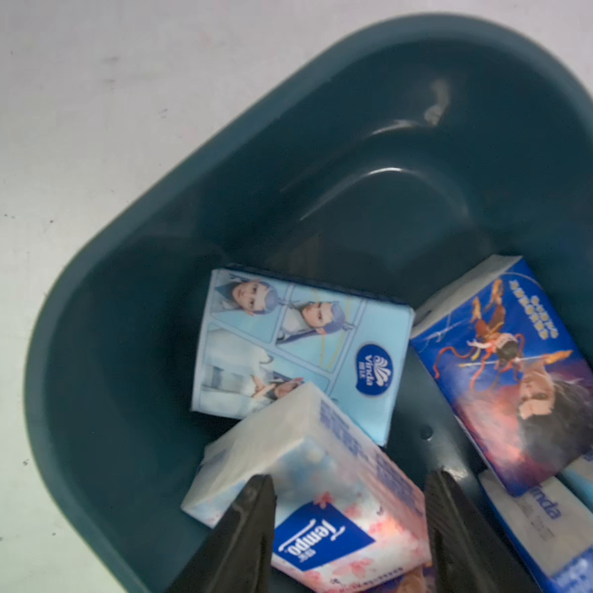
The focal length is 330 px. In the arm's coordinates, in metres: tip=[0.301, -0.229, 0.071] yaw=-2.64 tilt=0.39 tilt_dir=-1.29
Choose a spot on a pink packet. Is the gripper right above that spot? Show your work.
Pink packet: pixel (344, 533)
Going straight down, the gripper lands at: (340, 477)
Offset right in the image ~ 0.001 m
Offset up in the image ~ -0.022 m
Image right, in the arm's axes = (cos(yaw), sin(yaw)) = (cos(-2.64), sin(-2.64)) = (-0.877, -0.481)
Image up, in the arm's axes = (-sin(yaw), cos(yaw)) = (0.481, -0.877)
Move = offset right * image right + offset up * image up = 0.001 * (-0.877, -0.481) + (-0.022) * (0.481, -0.877) = (-0.011, 0.019) m
Target = tip + move = (0.301, -0.229) + (-0.011, 0.019) = (0.290, -0.210) m
Distance to move = sqrt((-0.011)**2 + 0.019**2) = 0.022 m
Lined up (within 0.02 m)? 0.022 >= 0.02, so no
